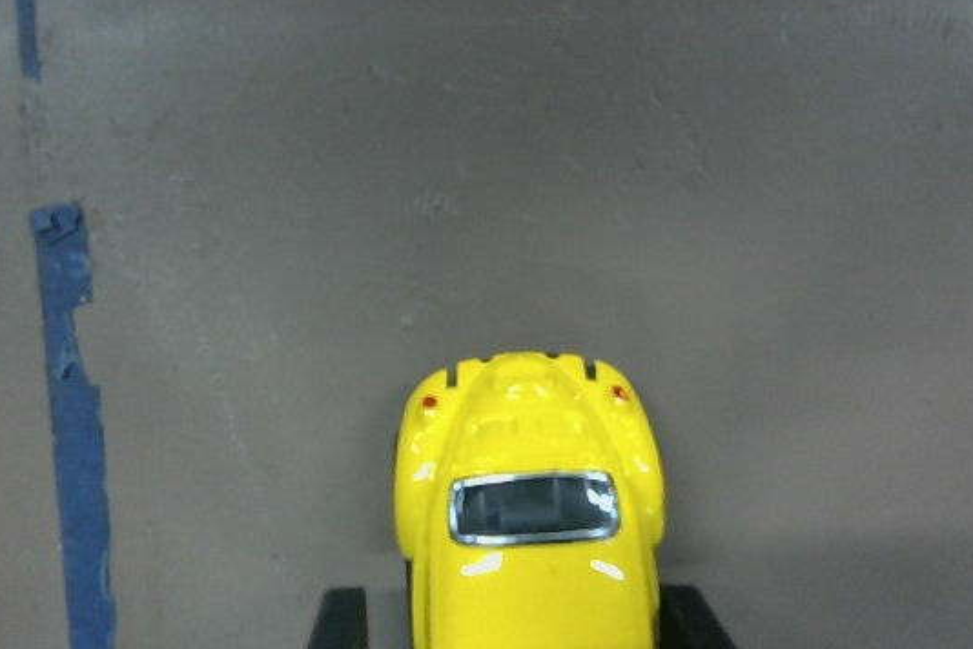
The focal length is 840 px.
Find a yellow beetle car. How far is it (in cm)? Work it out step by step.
Location: (529, 493)
Endpoints: (407, 558), (653, 558)
Size in the image = 653 - 407 = 246 px
Physical size ≈ 4.0 cm
Depth = focal length · physical size / size in the image = 840 · 4.0 / 246 = 13.7 cm
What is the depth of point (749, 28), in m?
0.151
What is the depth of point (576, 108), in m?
0.154
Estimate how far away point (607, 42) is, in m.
0.153
